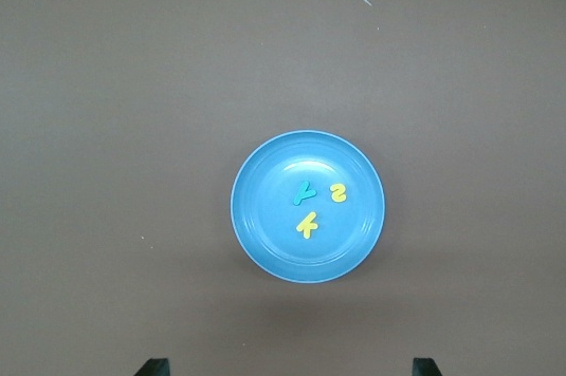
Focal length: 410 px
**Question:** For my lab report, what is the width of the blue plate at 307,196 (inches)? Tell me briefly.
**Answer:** It's about 7.7 inches across.

